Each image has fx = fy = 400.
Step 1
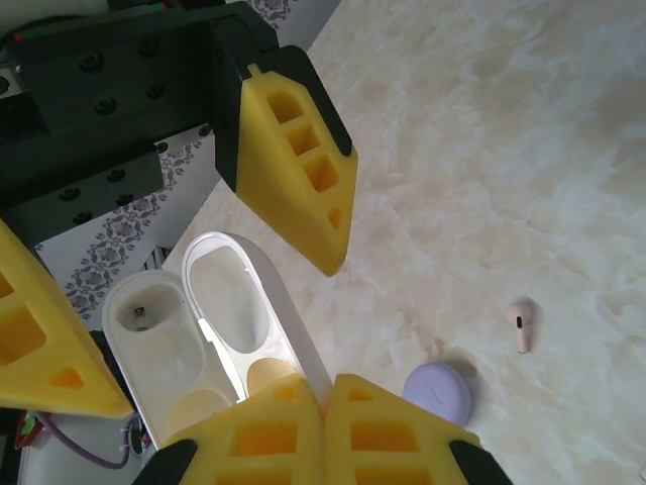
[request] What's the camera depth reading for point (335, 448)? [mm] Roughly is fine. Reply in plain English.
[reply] From the lens, point (335, 448) is about 61 millimetres away.
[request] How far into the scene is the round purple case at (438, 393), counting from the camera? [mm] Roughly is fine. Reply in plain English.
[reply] From the lens, the round purple case at (438, 393) is about 271 millimetres away.
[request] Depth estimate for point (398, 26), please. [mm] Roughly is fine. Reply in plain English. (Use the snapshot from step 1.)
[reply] The z-distance from the camera to point (398, 26) is 494 millimetres.
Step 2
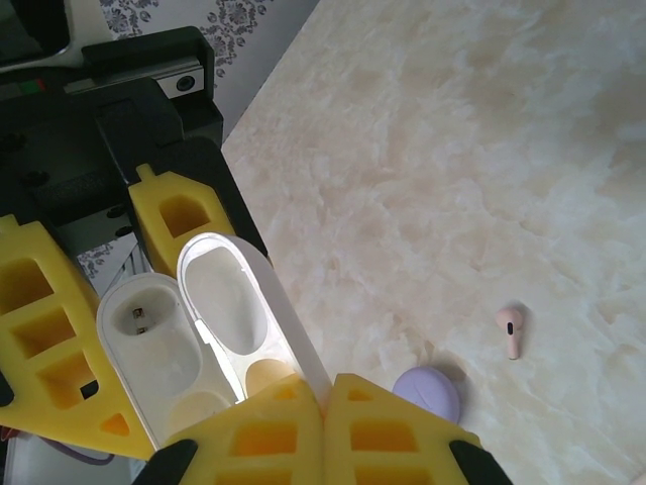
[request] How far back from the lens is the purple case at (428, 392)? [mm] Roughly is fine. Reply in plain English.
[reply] Along the camera's viewing axis, the purple case at (428, 392) is 268 millimetres out.
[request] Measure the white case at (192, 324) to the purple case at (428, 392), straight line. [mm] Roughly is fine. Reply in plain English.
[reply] Taking depth into account, the white case at (192, 324) and the purple case at (428, 392) are 212 millimetres apart.
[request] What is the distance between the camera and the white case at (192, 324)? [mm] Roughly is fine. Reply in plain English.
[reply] Along the camera's viewing axis, the white case at (192, 324) is 101 millimetres out.
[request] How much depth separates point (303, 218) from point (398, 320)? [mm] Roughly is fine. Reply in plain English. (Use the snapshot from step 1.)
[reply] The distance from the camera to point (398, 320) exceeds that to point (303, 218) by 216 millimetres.
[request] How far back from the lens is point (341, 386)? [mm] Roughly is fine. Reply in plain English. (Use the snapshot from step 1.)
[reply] The camera is separated from point (341, 386) by 84 millimetres.
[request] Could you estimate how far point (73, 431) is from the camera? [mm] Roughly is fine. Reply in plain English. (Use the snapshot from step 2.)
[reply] The camera sees point (73, 431) at a depth of 88 millimetres.
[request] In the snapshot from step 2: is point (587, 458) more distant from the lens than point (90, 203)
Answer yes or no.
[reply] Yes.
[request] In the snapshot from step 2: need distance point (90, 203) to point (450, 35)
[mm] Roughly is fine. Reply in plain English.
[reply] The Euclidean distance from point (90, 203) to point (450, 35) measures 390 millimetres.
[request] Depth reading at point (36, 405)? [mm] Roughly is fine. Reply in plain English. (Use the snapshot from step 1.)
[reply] The camera sees point (36, 405) at a depth of 82 millimetres.
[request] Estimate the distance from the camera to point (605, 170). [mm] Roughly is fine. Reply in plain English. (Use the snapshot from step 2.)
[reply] From the lens, point (605, 170) is about 259 millimetres away.
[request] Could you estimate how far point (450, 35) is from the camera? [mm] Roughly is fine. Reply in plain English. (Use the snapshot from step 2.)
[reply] Along the camera's viewing axis, point (450, 35) is 393 millimetres out.
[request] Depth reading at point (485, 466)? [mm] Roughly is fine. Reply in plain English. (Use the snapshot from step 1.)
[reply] Relative to the camera, point (485, 466) sits at a depth of 56 millimetres.
